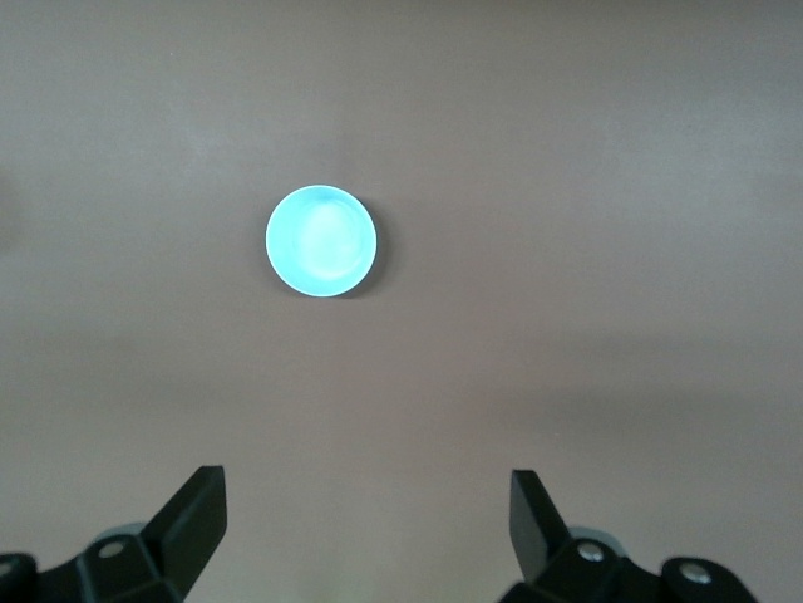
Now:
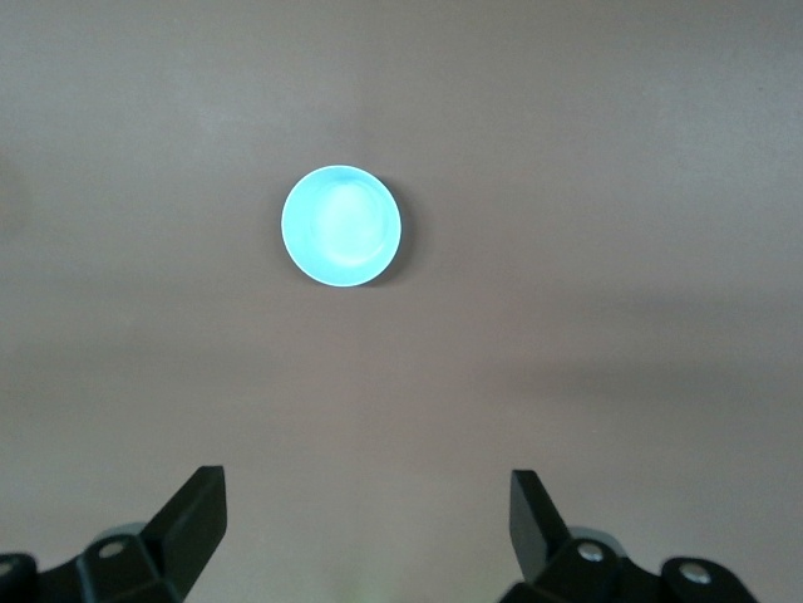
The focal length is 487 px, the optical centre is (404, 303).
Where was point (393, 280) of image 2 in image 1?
[369, 291]
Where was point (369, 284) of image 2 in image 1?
[347, 295]
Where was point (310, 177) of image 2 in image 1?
[293, 196]
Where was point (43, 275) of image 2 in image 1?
[31, 287]
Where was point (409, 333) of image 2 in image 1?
[384, 341]
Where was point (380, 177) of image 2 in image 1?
[358, 197]
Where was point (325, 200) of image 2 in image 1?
[307, 217]
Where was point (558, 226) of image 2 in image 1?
[519, 243]
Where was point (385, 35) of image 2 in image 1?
[363, 71]
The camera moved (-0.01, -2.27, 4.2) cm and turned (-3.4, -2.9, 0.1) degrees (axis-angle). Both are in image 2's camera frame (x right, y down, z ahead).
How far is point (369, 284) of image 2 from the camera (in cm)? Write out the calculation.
In image 1: (347, 295)
Lens distortion: small
Without the rotation = (347, 295) rotated by (3.4, 2.9, -0.1) degrees = (372, 266)
Shift in y = 266 − 284 = -18 px
Pixels from centre = 266 − 303 = -37 px
Depth = (focal length × move down − pixels from centre × move ahead) ÷ shift = (487 × (-2.27) − (-37) × 4.2) ÷ (-18) = (-1105.49 − (-155.4)) ÷ (-18) = -950.09 ÷ (-18) = 52.8 cm
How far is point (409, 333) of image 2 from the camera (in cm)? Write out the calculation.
In image 1: (384, 341)
Lens distortion: small
Without the rotation = (384, 341) rotated by (3.4, 2.9, -0.1) degrees = (409, 312)
Shift in y = 312 − 333 = -21 px
Pixels from centre = 312 − 303 = 9 px
Depth = (focal length × move down − pixels from centre × move ahead) ÷ shift = (487 × (-2.27) − 9 × 4.2) ÷ (-21) = (-1105.49 − 37.8) ÷ (-21) = -1143.29 ÷ (-21) = 54.4 cm
